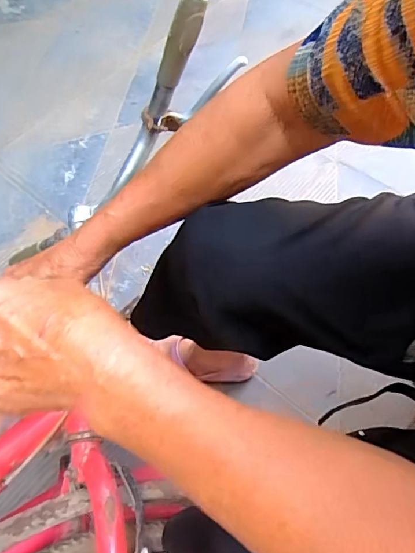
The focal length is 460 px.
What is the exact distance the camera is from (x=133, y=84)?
107.7 centimetres

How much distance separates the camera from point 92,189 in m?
0.931

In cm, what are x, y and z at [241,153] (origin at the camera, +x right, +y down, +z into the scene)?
(2.5, -9.4, 34.4)

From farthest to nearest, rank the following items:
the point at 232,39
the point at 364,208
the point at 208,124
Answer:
1. the point at 232,39
2. the point at 364,208
3. the point at 208,124

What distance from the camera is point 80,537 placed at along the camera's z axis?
439 mm

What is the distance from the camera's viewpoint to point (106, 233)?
0.372m

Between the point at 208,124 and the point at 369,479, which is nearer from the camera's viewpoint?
the point at 369,479

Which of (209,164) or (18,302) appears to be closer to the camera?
(18,302)

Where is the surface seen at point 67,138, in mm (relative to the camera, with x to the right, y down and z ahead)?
(-321, -315, 1004)

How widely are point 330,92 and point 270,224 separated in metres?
0.114

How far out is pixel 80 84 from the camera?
3.570 ft

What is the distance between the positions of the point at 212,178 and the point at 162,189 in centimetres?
4.0

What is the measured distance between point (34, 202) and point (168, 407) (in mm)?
796

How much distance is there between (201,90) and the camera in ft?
3.626

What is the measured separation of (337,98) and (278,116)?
0.062 metres

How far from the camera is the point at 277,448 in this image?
22.4 cm

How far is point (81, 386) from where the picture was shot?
234 mm

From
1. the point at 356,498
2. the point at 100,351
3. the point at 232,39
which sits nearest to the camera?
the point at 356,498

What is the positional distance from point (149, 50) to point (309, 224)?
3.329 ft

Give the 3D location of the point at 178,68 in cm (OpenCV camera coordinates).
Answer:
(-3.1, -22.0, 46.7)

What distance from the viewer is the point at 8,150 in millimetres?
971

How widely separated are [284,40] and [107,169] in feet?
2.290

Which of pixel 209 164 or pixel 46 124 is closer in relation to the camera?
pixel 209 164
